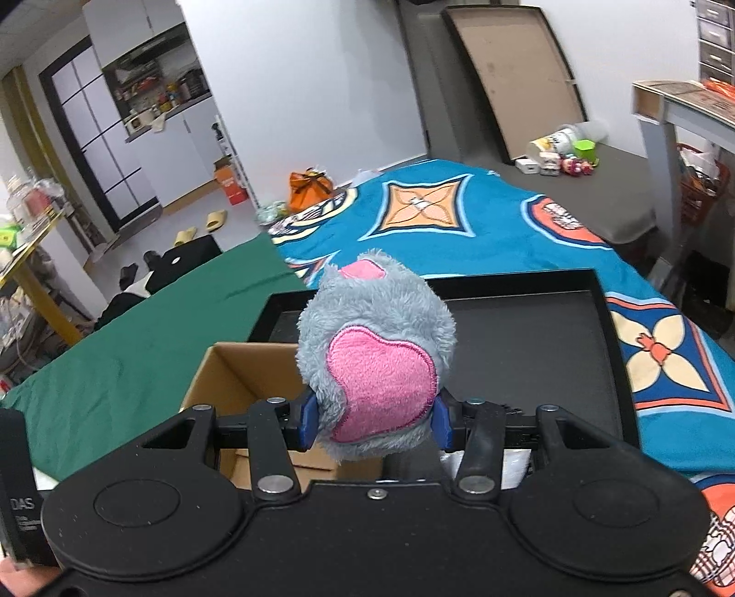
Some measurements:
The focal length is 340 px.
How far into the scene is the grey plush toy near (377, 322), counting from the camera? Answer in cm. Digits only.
11.7
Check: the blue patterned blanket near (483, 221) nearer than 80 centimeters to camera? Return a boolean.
True
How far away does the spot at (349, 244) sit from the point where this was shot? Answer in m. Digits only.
0.531
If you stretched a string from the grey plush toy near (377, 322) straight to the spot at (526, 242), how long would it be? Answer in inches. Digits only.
14.8
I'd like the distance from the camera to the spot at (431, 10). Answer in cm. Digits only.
95.6
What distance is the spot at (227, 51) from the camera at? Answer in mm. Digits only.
1006
